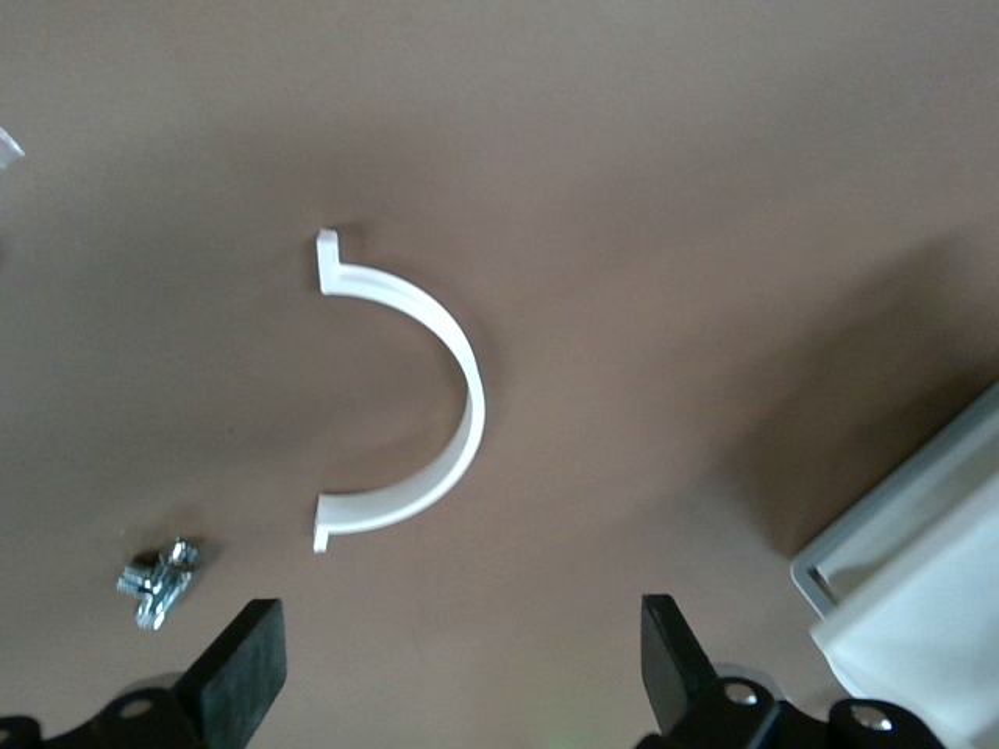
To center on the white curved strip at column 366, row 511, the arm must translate left.
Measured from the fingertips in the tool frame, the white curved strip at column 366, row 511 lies 7.5 cm left, 3.6 cm down and 20.6 cm forward.
